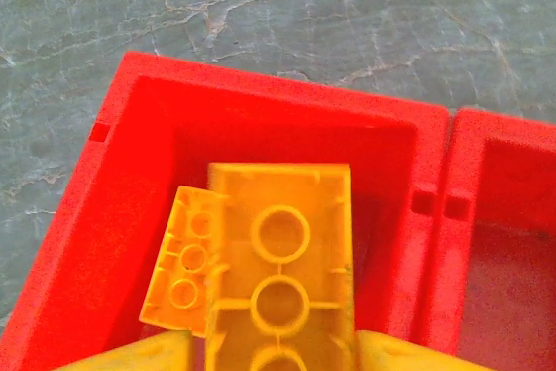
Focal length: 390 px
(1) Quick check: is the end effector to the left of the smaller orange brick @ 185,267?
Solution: No
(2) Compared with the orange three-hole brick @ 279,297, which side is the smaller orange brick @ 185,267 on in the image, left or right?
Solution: Left
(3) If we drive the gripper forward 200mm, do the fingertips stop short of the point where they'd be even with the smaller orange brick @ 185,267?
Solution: No
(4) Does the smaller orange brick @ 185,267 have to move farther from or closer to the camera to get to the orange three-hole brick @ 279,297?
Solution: Closer
